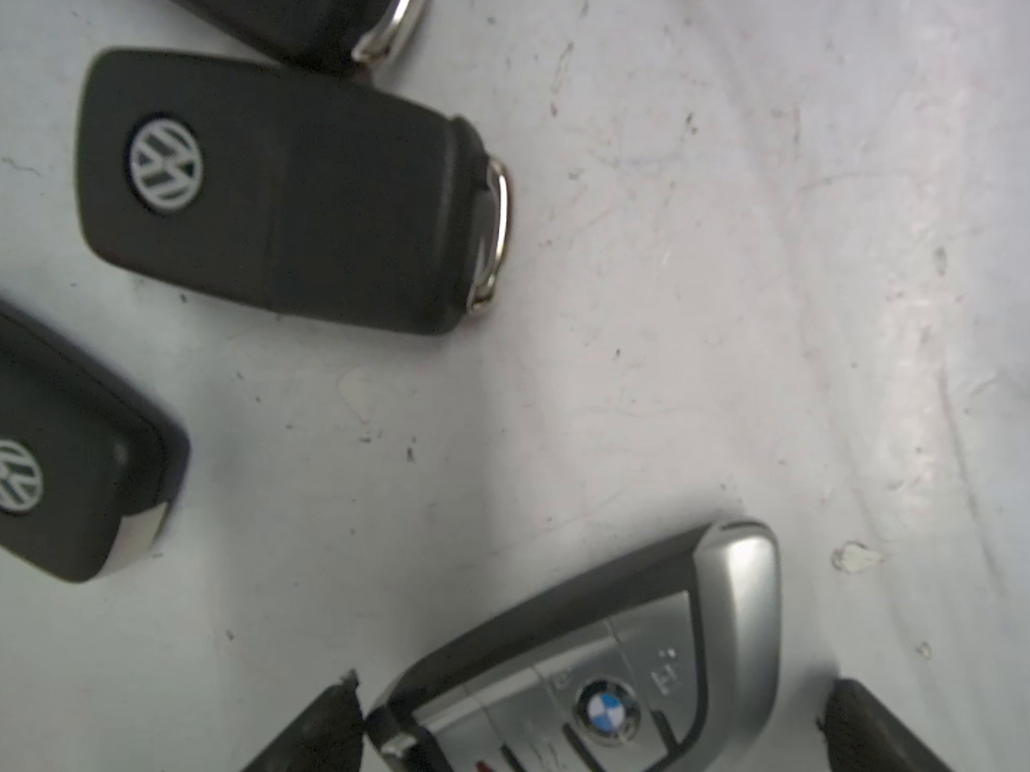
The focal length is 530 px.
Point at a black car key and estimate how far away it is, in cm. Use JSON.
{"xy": [282, 189], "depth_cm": 7.6}
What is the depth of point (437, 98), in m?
0.09
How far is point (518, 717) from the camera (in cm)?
8.7
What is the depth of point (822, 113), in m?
0.08
